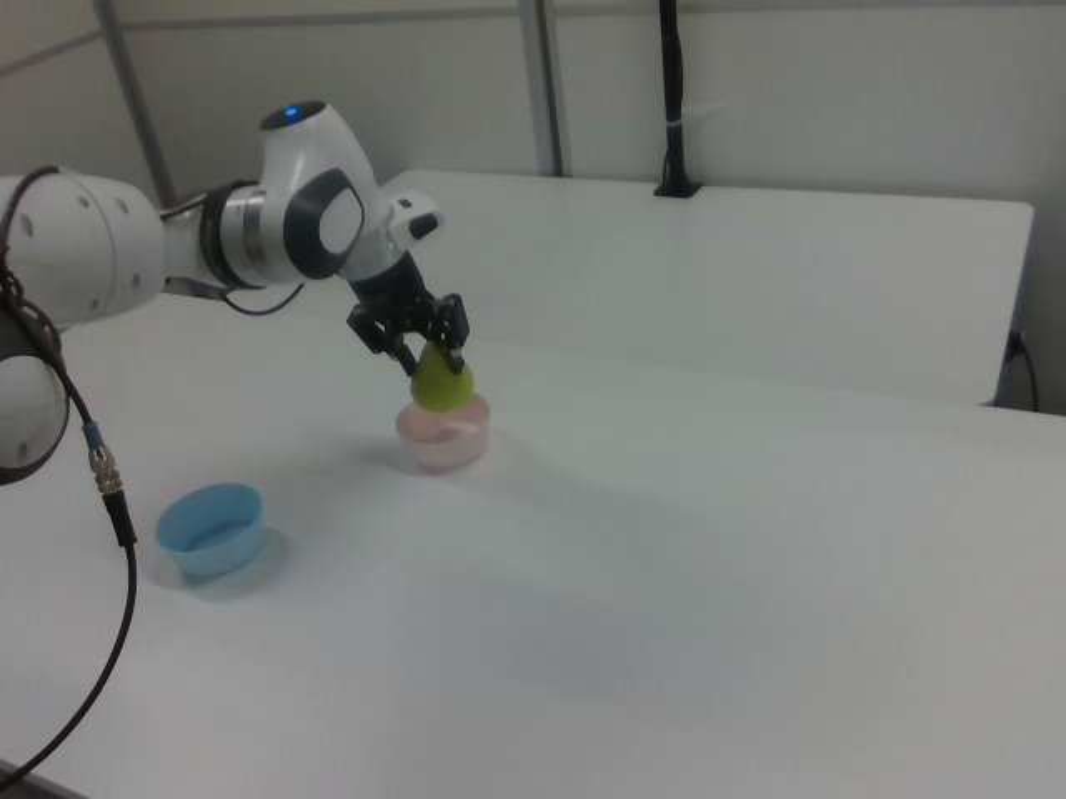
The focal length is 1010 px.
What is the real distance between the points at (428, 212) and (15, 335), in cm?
52.2
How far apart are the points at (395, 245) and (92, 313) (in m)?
0.380
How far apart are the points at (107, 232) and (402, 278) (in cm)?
40.2
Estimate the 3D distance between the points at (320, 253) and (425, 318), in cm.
21.2
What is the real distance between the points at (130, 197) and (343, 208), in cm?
24.4
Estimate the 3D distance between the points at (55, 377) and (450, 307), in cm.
53.2
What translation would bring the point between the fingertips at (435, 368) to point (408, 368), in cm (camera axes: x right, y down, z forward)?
-3.2, 0.0, -0.2
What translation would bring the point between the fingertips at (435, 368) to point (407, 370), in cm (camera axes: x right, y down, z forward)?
-3.4, 0.2, -0.2
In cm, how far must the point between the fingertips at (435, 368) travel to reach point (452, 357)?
4.3
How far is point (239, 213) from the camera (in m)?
0.938
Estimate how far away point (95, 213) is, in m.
0.710
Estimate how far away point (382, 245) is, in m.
1.043
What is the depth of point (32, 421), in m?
0.605
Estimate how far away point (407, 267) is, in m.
1.087
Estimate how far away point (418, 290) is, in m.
1.106
